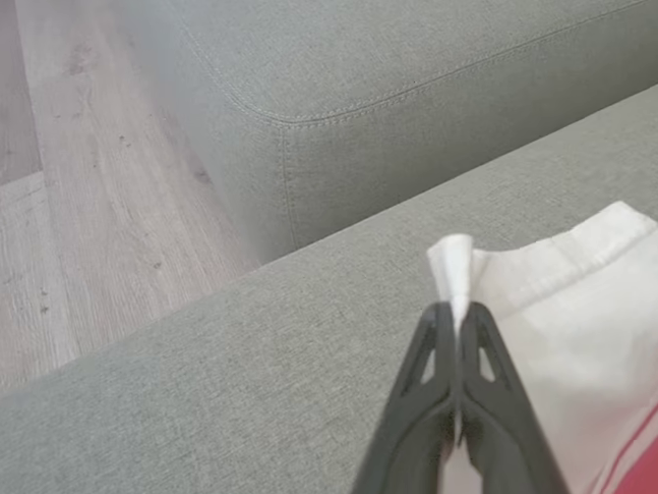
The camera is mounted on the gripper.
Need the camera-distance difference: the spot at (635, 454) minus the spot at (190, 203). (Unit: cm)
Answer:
-73.6
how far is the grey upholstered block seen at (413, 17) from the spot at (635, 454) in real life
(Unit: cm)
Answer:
42.8
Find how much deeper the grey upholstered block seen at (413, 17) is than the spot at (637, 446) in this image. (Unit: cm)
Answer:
31.2
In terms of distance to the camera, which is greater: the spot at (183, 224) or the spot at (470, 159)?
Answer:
spot at (183, 224)
